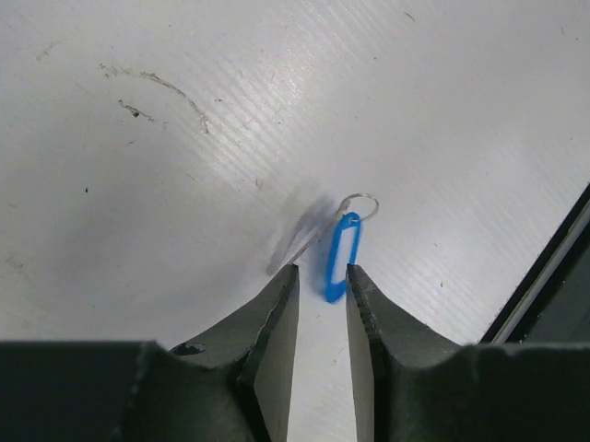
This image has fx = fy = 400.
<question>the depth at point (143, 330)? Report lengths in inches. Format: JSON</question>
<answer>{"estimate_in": 7.2}</answer>
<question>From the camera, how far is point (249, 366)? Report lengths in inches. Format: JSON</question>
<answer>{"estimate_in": 2.6}</answer>
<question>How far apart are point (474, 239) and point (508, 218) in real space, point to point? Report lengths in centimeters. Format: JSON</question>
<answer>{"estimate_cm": 2.8}</answer>
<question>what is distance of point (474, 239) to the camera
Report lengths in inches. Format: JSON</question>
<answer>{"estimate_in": 9.1}</answer>
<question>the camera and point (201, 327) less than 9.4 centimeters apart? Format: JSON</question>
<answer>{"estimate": false}</answer>
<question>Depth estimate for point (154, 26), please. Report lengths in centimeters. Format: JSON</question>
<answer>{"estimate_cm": 16.9}</answer>
